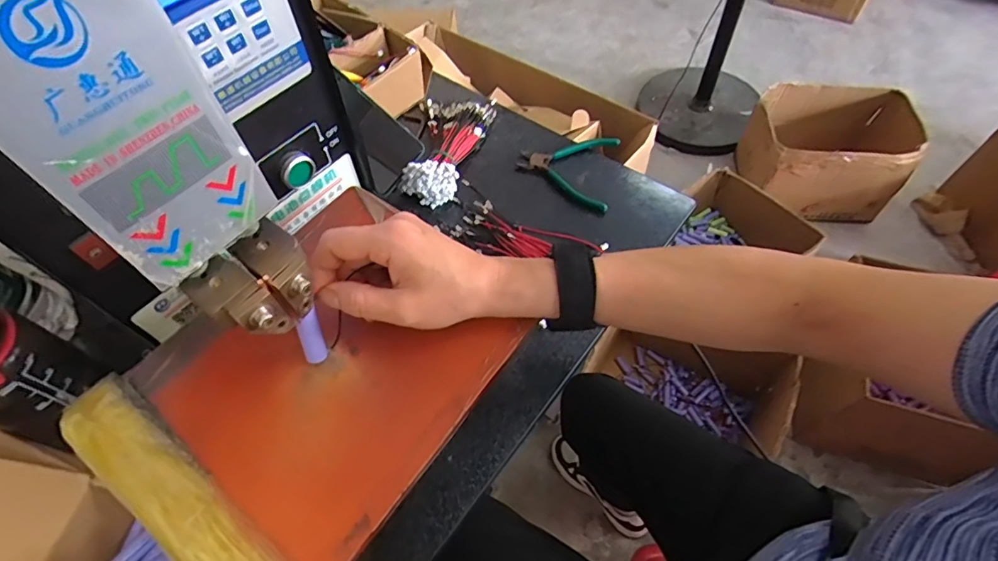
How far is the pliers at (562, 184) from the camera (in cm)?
58.4
